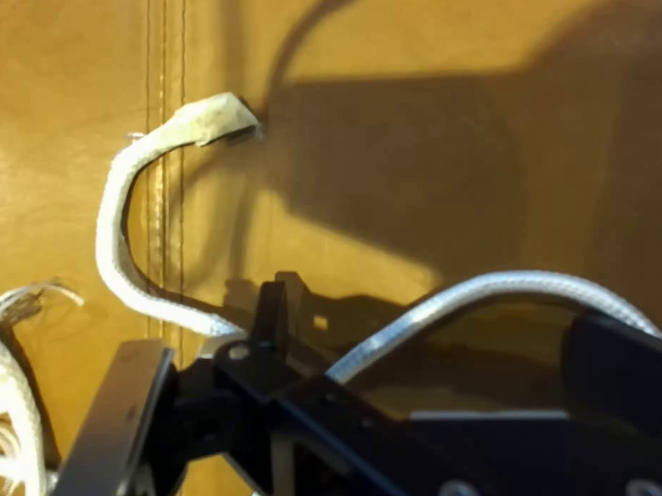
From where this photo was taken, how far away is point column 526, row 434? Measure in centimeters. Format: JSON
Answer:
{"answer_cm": 9.1}
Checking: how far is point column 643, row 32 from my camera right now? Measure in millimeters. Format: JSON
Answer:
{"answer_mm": 139}
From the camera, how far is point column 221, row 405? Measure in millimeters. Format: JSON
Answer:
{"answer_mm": 113}
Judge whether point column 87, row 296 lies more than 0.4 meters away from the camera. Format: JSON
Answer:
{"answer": false}
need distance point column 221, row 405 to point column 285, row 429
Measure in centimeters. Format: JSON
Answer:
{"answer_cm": 2.6}
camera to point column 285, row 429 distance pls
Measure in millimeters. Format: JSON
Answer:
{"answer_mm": 92}
